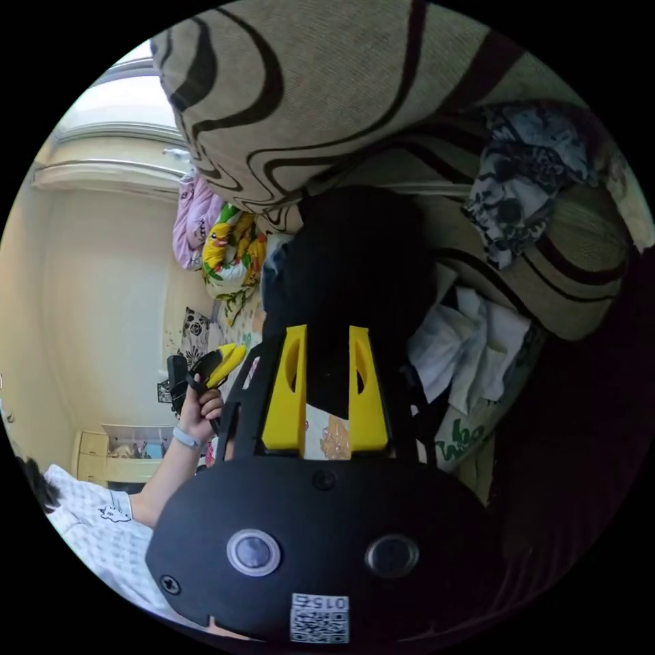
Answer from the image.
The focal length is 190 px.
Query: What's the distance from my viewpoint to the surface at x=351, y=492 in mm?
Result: 41 millimeters.
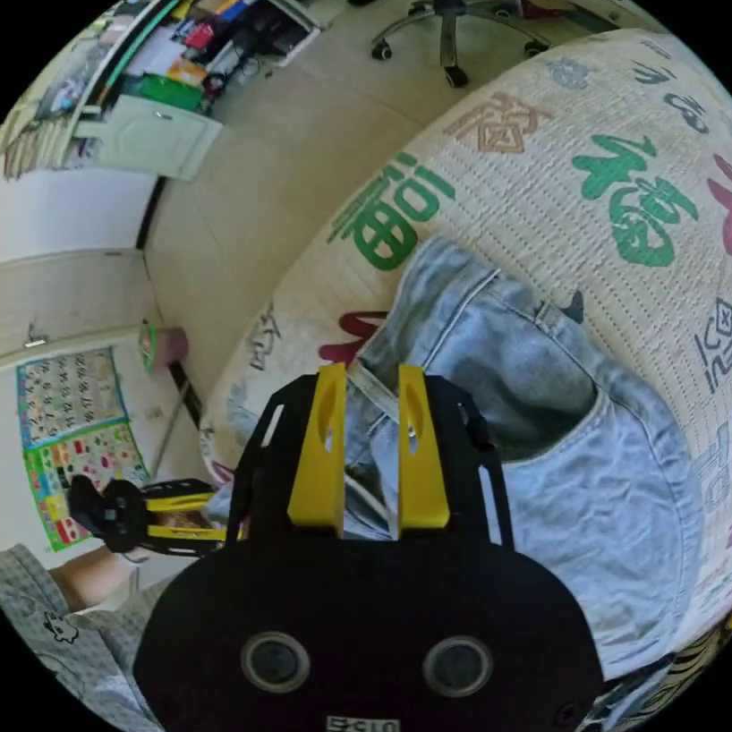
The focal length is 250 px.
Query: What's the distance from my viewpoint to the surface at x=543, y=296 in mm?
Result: 150 millimeters.
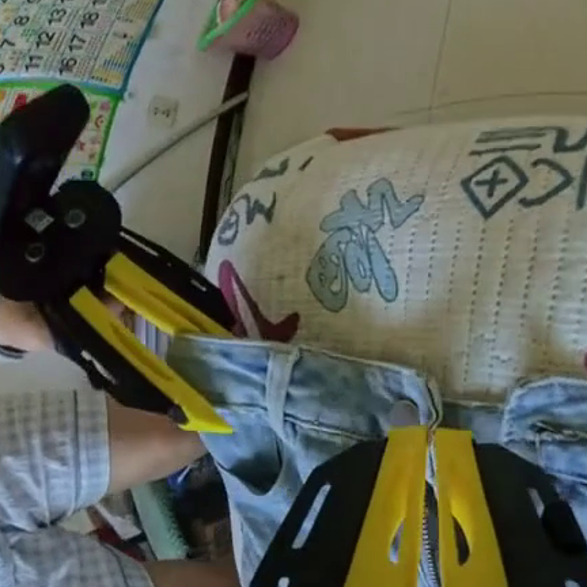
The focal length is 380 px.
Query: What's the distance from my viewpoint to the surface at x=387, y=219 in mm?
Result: 246 millimeters.
